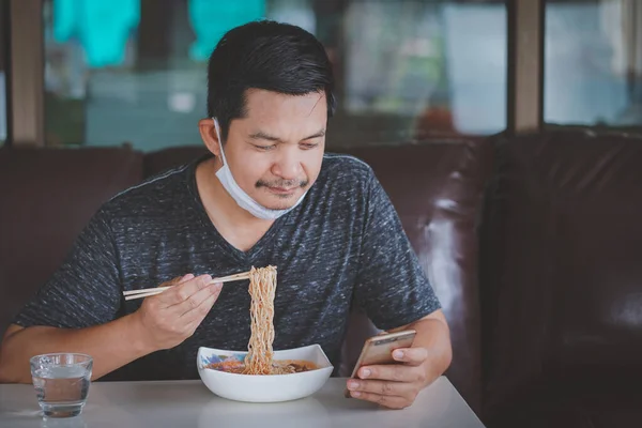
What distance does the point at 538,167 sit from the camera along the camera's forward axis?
259cm

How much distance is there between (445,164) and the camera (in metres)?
2.63

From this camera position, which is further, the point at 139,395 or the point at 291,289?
the point at 291,289

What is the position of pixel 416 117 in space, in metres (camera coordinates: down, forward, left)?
(-0.42, 3.91, -0.42)

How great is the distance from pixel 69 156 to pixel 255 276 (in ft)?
3.45

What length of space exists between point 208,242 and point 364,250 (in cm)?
37

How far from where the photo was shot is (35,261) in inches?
98.8

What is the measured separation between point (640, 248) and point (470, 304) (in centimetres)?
49

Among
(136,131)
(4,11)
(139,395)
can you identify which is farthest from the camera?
(136,131)

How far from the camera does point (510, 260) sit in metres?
2.54

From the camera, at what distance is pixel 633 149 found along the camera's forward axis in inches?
101

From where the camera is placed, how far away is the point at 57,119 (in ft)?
12.3

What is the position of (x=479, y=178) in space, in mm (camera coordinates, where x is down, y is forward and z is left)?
(-107, 2668, -472)

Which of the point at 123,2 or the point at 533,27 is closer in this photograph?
the point at 533,27

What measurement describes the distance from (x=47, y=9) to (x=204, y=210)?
6.92 ft

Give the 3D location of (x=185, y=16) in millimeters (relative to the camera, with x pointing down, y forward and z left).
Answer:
(-859, 3904, 589)

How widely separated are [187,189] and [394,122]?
1938 millimetres

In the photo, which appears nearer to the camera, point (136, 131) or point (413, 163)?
point (413, 163)

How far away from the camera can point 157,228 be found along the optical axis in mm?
2086

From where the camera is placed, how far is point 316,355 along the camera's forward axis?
1.77 m

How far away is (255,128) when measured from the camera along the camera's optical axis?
6.14 ft

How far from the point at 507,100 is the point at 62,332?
1.84 m

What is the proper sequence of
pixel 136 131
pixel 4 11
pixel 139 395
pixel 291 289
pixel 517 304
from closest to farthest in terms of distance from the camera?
pixel 139 395
pixel 291 289
pixel 517 304
pixel 4 11
pixel 136 131
